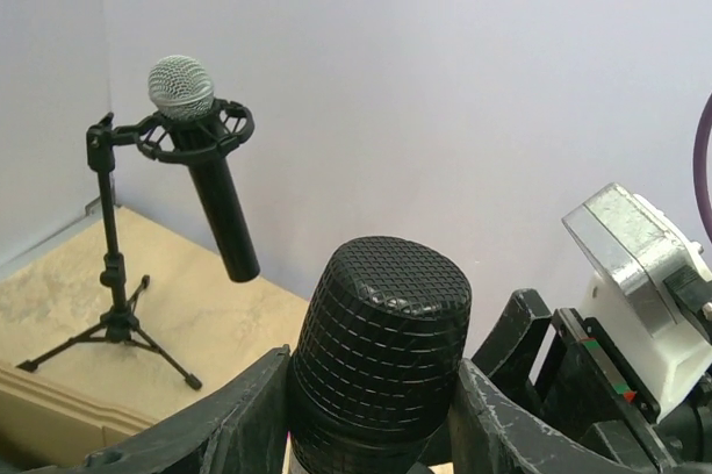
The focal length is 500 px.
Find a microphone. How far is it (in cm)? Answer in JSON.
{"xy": [382, 336], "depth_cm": 10.6}
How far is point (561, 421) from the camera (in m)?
0.22
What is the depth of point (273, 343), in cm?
70.1
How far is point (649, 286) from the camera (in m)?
0.16
